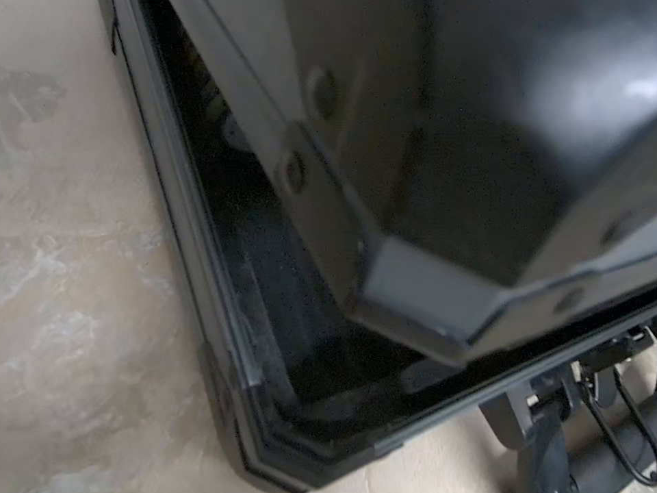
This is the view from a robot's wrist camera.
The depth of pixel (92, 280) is 0.17m.
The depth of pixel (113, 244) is 0.17m.
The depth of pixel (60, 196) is 0.18m.
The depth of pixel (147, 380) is 0.16m.
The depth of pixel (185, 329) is 0.17m.
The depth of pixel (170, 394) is 0.16m.
